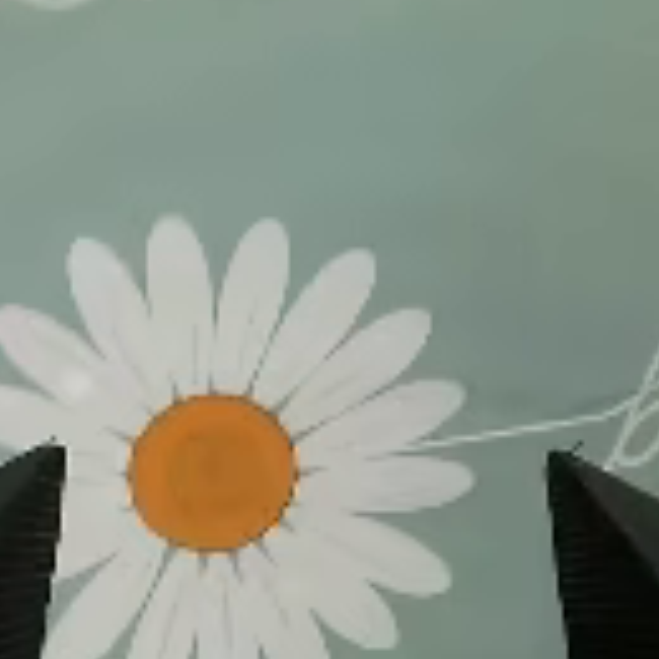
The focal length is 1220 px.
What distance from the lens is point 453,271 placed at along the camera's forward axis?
279 millimetres

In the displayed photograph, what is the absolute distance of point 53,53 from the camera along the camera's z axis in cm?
25.6

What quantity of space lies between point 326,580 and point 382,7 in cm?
13.1

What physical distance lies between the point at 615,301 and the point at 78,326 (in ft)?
0.41

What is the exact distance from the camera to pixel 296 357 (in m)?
0.28

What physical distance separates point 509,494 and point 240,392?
0.07 metres

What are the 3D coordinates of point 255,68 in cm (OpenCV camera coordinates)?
(-1.6, -5.7, 26.4)

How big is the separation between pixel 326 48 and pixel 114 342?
80 millimetres

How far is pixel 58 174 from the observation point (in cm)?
26.0

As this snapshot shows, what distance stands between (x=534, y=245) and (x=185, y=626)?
11.9cm

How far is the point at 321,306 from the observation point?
0.901 feet

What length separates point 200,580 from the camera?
28.0 centimetres

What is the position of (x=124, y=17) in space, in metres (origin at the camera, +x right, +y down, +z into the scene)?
(-0.044, -0.066, 0.257)

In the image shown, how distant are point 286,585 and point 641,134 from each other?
0.436 ft

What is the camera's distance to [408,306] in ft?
0.91

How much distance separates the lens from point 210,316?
0.887 ft

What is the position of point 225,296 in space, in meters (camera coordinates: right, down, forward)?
(-0.023, -0.007, 0.270)

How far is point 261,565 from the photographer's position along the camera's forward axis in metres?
0.28
